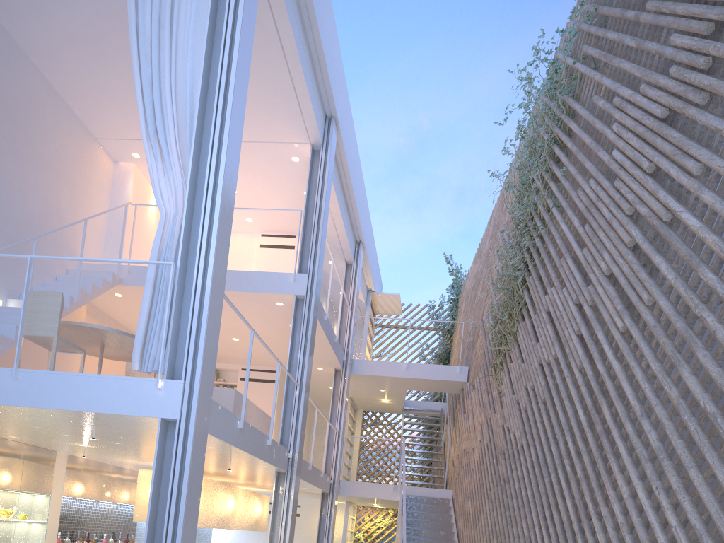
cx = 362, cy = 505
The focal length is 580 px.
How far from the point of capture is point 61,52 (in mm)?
3766

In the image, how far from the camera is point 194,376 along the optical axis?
245cm

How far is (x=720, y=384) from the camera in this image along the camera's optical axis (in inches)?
59.6

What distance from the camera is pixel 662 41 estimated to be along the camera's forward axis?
223 centimetres

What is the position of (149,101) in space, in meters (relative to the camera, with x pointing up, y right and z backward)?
(1.84, -0.97, -2.64)

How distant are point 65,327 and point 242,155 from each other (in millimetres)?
2598

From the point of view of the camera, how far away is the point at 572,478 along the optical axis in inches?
101

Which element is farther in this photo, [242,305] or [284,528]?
[242,305]

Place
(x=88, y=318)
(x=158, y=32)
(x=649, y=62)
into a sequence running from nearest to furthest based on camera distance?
(x=649, y=62) < (x=158, y=32) < (x=88, y=318)

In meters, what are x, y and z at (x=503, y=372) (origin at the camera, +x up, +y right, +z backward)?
(0.96, 1.02, -4.22)

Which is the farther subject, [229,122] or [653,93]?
[229,122]

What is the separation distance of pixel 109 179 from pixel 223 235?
10.3 ft

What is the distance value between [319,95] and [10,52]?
77.9 inches

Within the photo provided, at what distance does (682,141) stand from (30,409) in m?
2.68

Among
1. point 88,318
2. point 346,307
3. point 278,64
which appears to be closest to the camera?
point 278,64

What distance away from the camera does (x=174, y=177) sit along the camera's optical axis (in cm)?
263

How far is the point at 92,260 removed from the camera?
8.18 ft

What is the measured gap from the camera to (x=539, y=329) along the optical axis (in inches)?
133

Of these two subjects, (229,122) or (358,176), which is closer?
(229,122)

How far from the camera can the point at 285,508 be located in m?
4.25

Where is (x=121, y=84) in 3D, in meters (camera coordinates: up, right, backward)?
(2.89, -1.65, -3.99)

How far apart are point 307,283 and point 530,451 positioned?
211 cm

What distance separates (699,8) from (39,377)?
2742 millimetres
